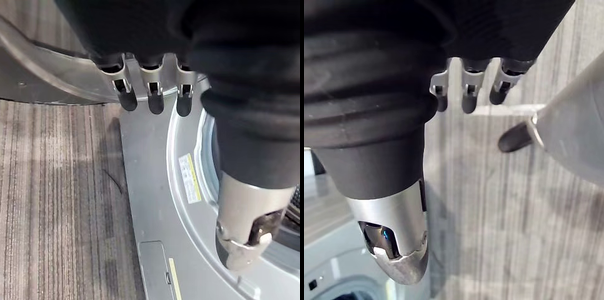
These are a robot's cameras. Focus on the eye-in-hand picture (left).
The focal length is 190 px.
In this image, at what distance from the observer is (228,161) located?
6.4cm

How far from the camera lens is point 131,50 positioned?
7.3 cm

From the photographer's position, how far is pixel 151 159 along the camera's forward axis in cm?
40.2

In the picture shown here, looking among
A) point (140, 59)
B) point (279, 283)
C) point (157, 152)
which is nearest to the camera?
point (140, 59)

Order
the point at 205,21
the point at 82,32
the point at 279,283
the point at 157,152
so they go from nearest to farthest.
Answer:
1. the point at 205,21
2. the point at 82,32
3. the point at 279,283
4. the point at 157,152

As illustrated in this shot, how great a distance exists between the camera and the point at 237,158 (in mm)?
60

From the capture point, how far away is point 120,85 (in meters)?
0.161

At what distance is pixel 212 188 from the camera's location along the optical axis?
27.2cm

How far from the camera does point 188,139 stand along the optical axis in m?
0.311

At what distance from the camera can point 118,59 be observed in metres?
0.122

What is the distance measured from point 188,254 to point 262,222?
27.0 cm

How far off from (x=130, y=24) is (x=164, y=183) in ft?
1.023

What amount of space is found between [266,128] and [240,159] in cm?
1.3

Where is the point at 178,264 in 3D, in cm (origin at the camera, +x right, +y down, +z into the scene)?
(4.9, 19.8, 31.5)

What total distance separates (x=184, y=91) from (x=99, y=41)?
0.095 m

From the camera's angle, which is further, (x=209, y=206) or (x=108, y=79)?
(x=209, y=206)

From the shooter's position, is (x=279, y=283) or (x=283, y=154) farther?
(x=279, y=283)

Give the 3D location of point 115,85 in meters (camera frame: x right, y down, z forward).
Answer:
(-0.028, -0.053, 0.159)

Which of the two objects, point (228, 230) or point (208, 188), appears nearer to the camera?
point (228, 230)

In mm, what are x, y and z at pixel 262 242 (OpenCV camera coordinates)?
(47, 39, 73)

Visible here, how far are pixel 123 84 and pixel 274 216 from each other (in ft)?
0.460

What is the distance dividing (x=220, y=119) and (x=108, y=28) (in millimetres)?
50

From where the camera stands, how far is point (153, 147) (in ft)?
1.301
